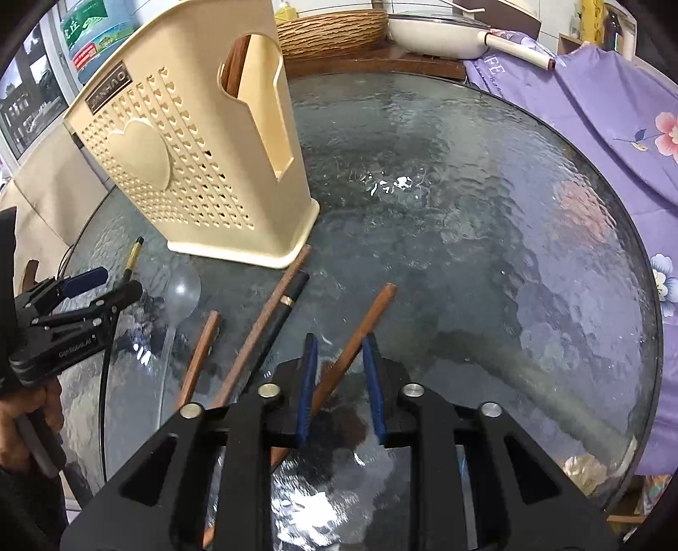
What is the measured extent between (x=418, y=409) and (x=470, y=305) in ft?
0.285

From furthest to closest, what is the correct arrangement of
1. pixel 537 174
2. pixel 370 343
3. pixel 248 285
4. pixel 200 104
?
pixel 537 174, pixel 248 285, pixel 370 343, pixel 200 104

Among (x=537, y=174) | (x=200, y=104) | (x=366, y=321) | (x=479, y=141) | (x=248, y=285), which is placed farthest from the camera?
(x=479, y=141)

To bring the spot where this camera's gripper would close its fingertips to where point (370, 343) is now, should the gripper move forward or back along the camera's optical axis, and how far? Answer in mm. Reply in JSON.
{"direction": "back", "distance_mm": 18}

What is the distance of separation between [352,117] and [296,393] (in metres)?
0.309

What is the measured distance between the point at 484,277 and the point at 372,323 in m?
0.076

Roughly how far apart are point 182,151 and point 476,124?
1.015 feet

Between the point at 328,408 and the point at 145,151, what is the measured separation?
16.0 centimetres

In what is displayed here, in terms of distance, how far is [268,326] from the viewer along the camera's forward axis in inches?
5.56

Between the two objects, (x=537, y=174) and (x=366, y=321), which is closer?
(x=366, y=321)

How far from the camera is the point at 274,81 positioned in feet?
0.326

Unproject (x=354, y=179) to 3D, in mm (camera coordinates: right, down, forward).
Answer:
(13, -77, 206)

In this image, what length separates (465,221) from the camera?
0.548 feet

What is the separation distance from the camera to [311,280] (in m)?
0.158

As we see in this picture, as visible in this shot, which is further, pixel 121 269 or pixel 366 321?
pixel 121 269

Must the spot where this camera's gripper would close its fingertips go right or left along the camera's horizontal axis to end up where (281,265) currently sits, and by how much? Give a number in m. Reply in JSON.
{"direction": "left", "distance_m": 0.038}

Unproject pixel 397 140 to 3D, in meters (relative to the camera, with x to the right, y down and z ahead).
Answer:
(0.060, -0.134, 0.235)

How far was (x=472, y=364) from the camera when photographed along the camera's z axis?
0.382 ft

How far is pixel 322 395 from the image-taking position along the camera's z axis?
4.69 inches

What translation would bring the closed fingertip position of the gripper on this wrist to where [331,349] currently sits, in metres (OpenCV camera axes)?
(-0.005, 0.003, 0.004)

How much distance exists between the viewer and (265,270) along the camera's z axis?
0.549 feet

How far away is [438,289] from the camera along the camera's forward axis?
0.143 meters

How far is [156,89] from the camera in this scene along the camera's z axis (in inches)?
2.48

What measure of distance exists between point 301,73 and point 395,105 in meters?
0.435

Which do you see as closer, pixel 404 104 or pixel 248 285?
pixel 248 285

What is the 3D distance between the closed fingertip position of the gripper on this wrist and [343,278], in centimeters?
4.3

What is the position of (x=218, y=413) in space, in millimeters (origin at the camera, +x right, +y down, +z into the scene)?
(-38, 44, 67)
